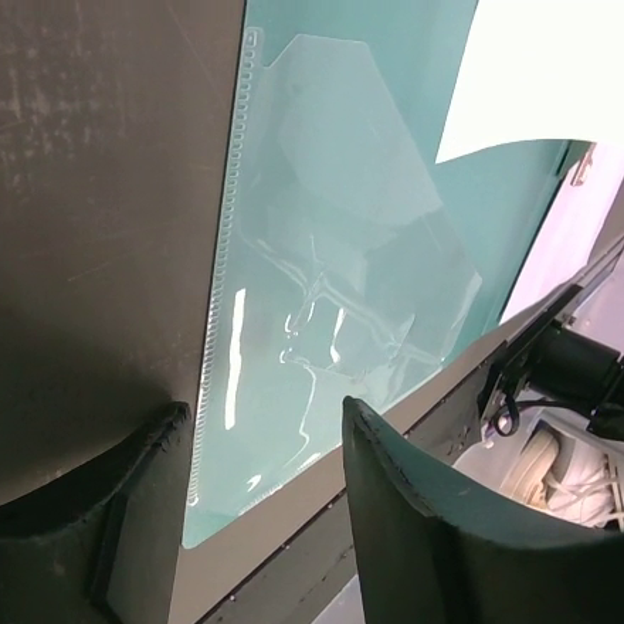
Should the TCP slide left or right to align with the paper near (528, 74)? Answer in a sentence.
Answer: The side of the gripper that the paper near (528, 74) is on is the right.
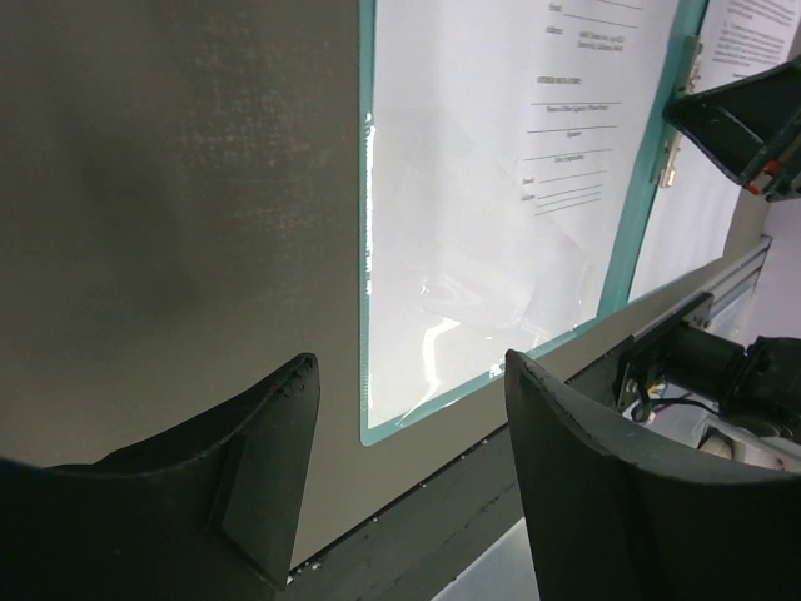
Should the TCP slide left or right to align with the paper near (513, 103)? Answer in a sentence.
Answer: The side of the gripper that the paper near (513, 103) is on is the right.
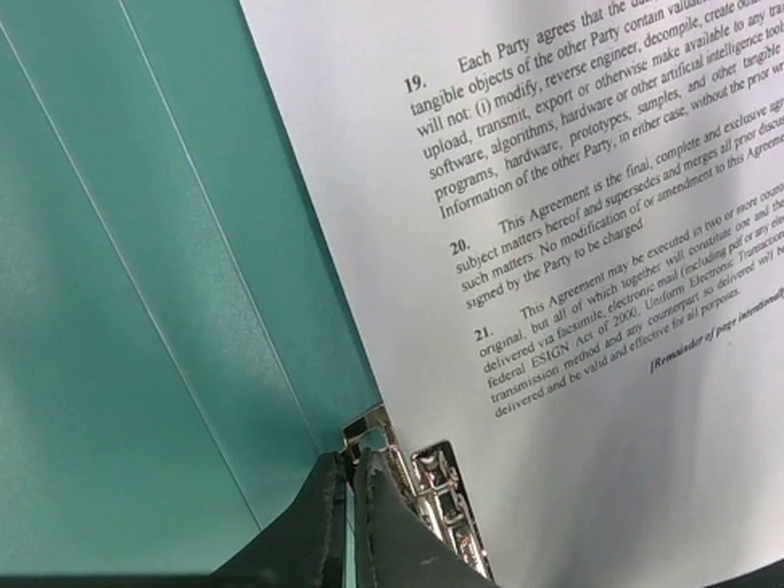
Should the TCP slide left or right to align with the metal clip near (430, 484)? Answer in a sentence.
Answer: The side of the gripper that the metal clip near (430, 484) is on is the right.
